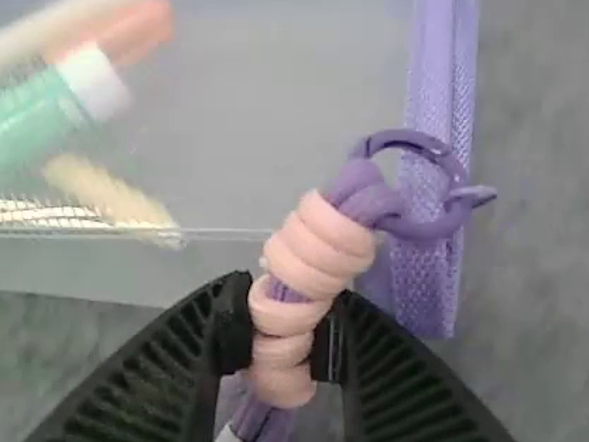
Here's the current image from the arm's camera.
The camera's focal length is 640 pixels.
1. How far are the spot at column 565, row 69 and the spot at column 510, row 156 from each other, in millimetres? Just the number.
78
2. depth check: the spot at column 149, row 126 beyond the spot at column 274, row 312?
yes
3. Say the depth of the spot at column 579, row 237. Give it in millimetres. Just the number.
251
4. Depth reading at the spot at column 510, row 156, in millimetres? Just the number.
273
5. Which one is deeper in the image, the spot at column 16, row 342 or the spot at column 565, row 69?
spot at column 565, row 69
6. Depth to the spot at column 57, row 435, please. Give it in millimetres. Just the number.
86
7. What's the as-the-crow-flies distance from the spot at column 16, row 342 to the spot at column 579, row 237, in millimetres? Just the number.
206
